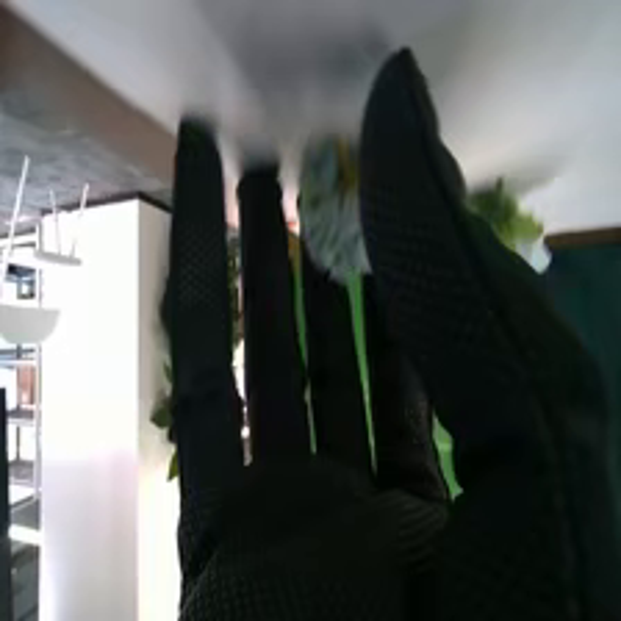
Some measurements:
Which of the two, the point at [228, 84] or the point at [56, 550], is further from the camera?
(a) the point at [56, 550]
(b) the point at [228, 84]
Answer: a
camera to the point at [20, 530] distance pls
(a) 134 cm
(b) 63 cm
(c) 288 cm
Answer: c
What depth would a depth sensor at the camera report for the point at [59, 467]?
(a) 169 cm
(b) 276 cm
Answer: b
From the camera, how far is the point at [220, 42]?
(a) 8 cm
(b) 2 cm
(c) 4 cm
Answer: a
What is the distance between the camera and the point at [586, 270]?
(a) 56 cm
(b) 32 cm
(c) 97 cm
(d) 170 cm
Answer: a
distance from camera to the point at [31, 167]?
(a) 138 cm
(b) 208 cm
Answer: b
